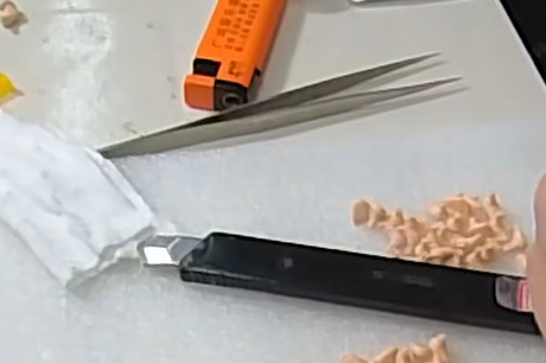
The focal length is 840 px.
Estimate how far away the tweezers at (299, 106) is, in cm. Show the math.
Edges: (97, 151), (436, 61)
True span across the view ≈ 12.1 cm
Span in pixels = √((436 - 97)² + (151 - 61)²) = 351 px
Distance from the camera = focal length · true span / span in pixels = 840 · 12.1 / 351 = 29.0 cm
